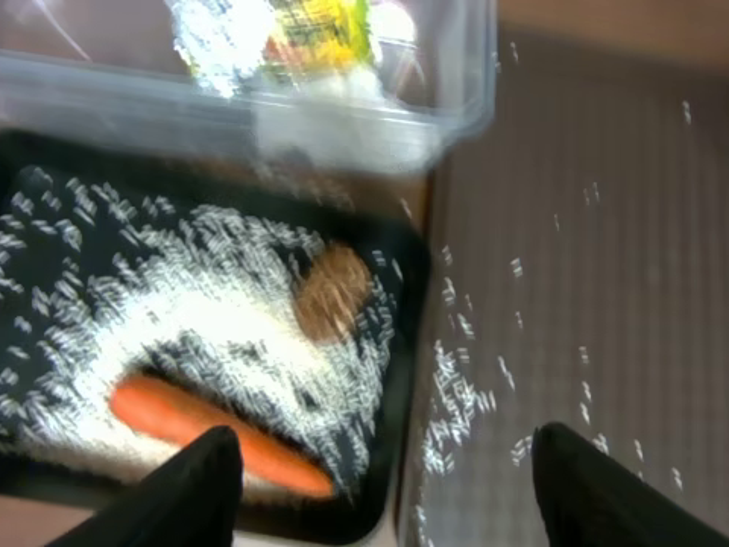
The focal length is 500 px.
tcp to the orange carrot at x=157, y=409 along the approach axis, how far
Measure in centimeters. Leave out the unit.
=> 13.8
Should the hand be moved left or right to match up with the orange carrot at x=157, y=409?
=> left
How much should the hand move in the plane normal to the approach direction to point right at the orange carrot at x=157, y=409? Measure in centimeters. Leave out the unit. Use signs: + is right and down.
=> (-12.6, 11.3)
